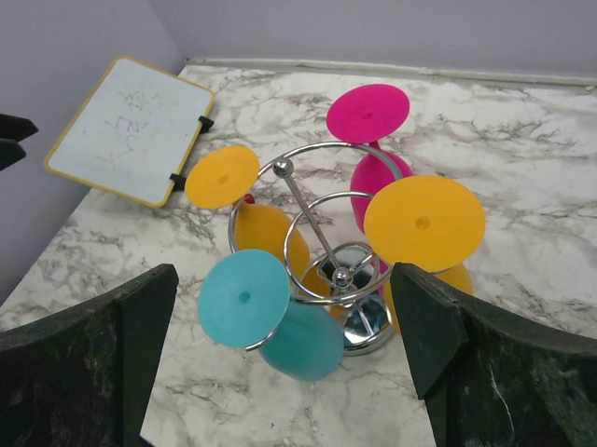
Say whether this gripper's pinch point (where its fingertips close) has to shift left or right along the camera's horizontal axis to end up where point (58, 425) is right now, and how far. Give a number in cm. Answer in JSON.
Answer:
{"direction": "left", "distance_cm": 4.3}

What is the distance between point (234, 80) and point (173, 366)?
0.611 metres

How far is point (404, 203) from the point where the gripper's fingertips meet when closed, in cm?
13.1

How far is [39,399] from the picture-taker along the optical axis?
0.069m

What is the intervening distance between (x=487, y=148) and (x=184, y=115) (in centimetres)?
55.8

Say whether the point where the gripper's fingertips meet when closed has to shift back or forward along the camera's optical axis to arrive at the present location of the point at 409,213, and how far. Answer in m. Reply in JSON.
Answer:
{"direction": "forward", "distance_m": 0.096}

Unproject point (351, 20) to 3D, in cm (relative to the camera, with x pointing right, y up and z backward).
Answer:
(9.3, 37.5, -66.5)

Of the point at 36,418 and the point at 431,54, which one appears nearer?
the point at 36,418

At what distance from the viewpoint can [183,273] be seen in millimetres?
599

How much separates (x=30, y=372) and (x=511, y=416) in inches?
3.58

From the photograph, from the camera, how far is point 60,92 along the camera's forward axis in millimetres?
723

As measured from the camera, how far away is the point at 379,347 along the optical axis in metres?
0.455

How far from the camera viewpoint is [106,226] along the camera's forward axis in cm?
70.5

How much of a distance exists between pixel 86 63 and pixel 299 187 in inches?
21.24

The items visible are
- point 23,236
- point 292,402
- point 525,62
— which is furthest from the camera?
point 23,236

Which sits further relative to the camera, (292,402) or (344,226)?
(344,226)

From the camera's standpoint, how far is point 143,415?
4.61 inches

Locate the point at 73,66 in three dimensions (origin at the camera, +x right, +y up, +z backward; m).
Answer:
(-0.458, 0.321, -0.732)

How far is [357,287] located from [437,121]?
1.059 feet

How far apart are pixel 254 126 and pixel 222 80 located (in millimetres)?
197

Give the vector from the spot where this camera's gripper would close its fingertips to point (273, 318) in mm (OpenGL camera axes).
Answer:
(-12, -46, -106)

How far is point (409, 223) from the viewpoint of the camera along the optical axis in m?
0.242

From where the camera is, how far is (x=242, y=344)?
0.827 ft

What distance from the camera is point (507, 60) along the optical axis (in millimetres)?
606

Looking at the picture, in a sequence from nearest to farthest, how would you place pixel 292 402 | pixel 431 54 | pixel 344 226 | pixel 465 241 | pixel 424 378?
pixel 424 378 → pixel 465 241 → pixel 292 402 → pixel 344 226 → pixel 431 54

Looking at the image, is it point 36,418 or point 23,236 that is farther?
point 23,236

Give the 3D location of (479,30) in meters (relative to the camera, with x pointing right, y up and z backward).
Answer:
(0.289, 0.314, -0.584)
